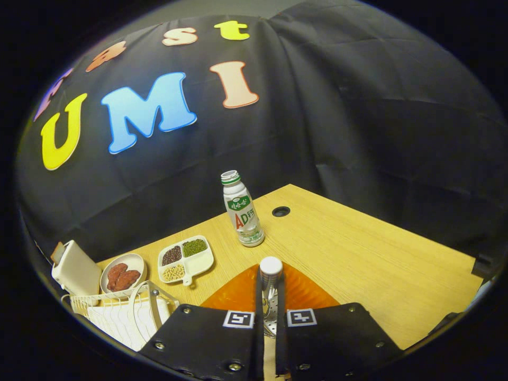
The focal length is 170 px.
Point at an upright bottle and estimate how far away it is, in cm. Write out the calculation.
Pixel: (243, 209)
Opposite edges: (228, 213), (253, 204)
Size in the image = sqrt((253 - 228)^2 + (213 - 204)^2) = 27 px
True size ≈ 5.4 cm
Distance = focal length * true size / size in the image = 170 * 5.4 / 27 = 34.0 cm
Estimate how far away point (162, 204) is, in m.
0.57
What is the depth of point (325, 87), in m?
0.62
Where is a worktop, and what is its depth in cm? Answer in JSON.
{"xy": [351, 254], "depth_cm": 29.7}
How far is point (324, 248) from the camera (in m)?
0.33
